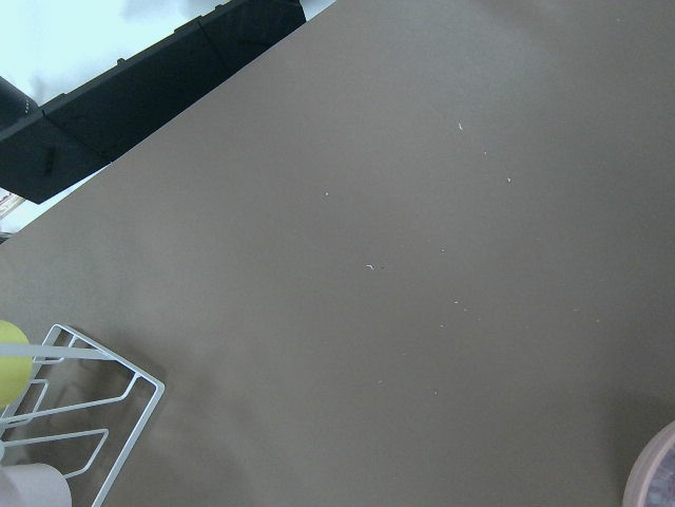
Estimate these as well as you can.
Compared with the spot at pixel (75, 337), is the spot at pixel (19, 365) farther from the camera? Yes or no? No.
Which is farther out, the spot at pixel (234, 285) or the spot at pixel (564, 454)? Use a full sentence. Depth comparison of the spot at pixel (234, 285) and the spot at pixel (564, 454): the farther is the spot at pixel (234, 285).
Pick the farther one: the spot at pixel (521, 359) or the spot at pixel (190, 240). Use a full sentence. Depth comparison of the spot at pixel (521, 359) and the spot at pixel (190, 240): the farther is the spot at pixel (190, 240).
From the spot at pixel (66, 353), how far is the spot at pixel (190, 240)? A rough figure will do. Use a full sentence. Between the spot at pixel (66, 353) and the spot at pixel (190, 240), the distance is 6 inches.
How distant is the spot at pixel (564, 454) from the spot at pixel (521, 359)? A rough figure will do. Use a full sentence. From the spot at pixel (521, 359) to the spot at pixel (564, 454) it is 3 inches.
